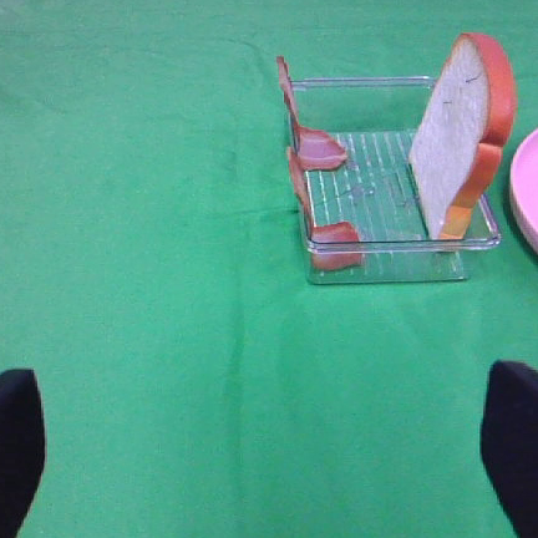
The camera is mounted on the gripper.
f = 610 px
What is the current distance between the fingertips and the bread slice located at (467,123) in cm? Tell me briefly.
Roughly 34.0 centimeters.
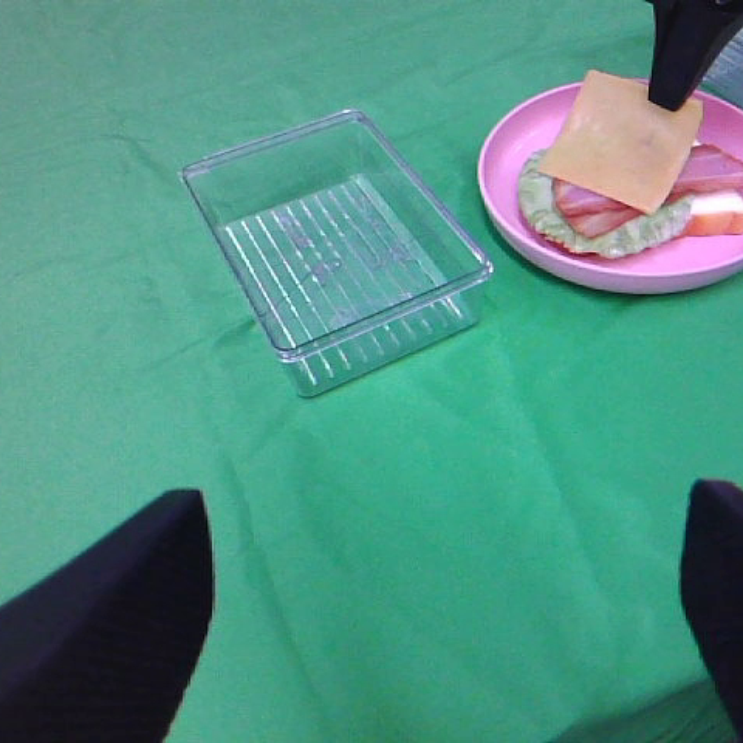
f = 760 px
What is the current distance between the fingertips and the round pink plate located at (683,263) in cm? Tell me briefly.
Roughly 40.8 centimeters.
